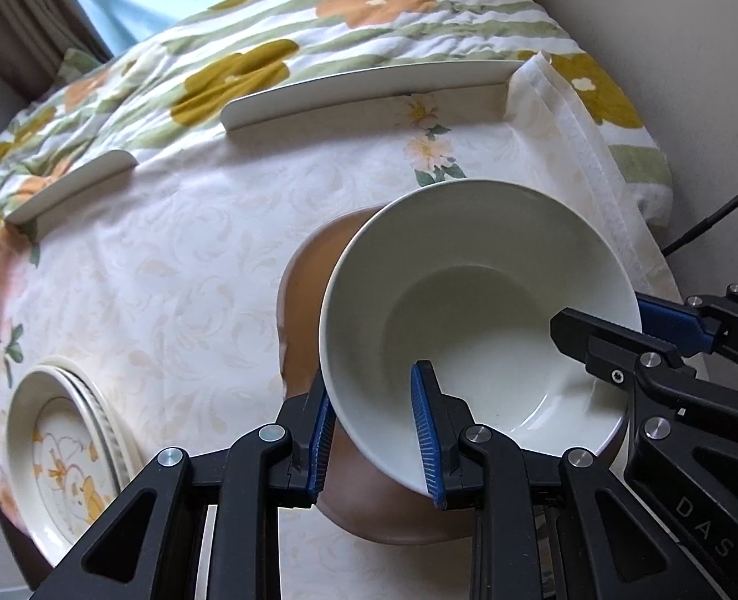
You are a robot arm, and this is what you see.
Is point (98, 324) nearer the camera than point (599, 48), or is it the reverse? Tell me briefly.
Depth-wise, of point (98, 324) and point (599, 48), the nearer is point (98, 324).

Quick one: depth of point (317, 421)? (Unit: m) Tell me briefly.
The range from the camera to point (317, 421) is 0.084 m.

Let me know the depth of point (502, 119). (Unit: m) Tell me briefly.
From the viewpoint of this photo, point (502, 119) is 0.234 m away.

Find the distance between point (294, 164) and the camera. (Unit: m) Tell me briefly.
The distance from the camera to point (294, 164) is 0.236 m.

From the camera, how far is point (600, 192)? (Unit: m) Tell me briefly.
Point (600, 192) appears at a camera distance of 0.169 m.

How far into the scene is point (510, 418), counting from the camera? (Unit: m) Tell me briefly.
Along the camera's viewing axis, point (510, 418) is 0.123 m out.

